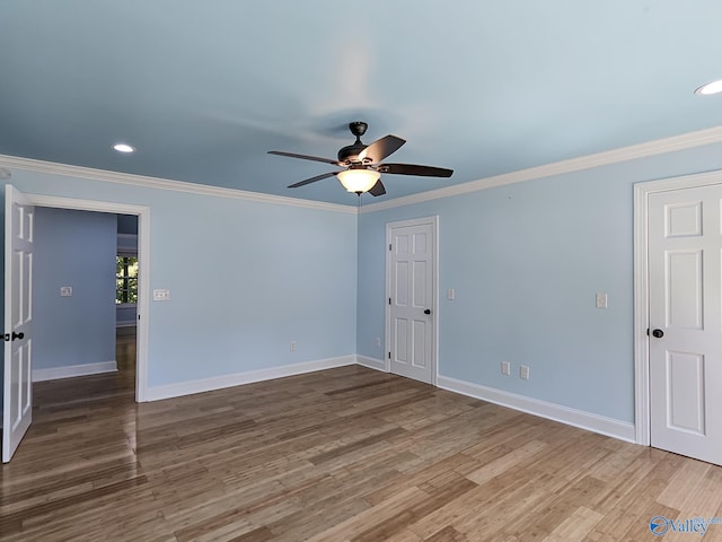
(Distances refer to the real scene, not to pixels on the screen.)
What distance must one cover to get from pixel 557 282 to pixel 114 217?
5.80 meters

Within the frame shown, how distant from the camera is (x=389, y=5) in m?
1.51

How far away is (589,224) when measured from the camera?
3504mm

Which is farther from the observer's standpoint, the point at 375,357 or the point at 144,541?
the point at 375,357

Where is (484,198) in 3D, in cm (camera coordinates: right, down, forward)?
(140, -82, 436)

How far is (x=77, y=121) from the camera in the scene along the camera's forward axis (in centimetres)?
267

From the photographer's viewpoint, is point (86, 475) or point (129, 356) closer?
point (86, 475)

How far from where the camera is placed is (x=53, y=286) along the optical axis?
5.15 m

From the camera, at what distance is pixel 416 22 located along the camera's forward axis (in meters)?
1.61

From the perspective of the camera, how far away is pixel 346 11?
1.55m

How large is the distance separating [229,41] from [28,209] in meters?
2.99

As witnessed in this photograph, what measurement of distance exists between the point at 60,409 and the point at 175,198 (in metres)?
2.52

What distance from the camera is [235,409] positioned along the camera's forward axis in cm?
402

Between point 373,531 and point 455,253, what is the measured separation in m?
3.22

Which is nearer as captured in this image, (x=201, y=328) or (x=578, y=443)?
(x=578, y=443)

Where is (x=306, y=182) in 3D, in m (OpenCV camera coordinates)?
(-0.42, -0.68, 2.95)

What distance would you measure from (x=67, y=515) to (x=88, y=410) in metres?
2.08

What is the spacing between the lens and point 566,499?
2418 millimetres

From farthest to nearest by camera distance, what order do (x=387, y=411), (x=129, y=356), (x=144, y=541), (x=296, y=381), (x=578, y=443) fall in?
1. (x=129, y=356)
2. (x=296, y=381)
3. (x=387, y=411)
4. (x=578, y=443)
5. (x=144, y=541)

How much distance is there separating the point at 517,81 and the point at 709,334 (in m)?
2.45

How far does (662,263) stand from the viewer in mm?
3104

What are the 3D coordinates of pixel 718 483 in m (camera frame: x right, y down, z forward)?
(2.41, 1.44, 2.60)

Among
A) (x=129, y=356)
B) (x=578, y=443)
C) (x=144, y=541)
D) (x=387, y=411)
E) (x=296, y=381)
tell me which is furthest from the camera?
(x=129, y=356)
